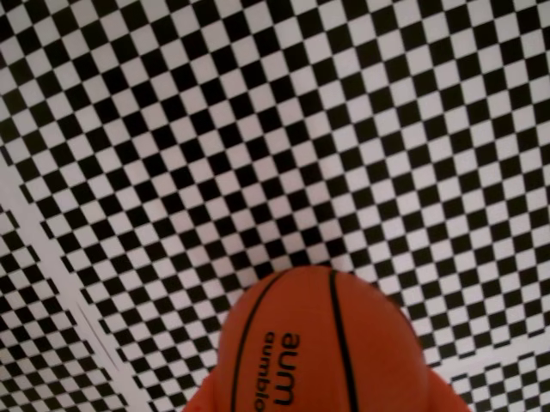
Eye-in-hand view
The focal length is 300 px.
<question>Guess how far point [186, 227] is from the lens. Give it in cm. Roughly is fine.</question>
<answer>10 centimeters</answer>
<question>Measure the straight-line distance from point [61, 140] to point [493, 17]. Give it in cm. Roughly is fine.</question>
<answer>13 centimeters</answer>
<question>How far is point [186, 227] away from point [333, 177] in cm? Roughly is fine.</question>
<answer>5 centimeters</answer>
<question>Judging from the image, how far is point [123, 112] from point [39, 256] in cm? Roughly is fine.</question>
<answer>6 centimeters</answer>
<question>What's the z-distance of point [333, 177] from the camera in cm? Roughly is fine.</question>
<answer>9 centimeters</answer>
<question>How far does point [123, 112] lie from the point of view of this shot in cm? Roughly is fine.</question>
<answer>9 centimeters</answer>
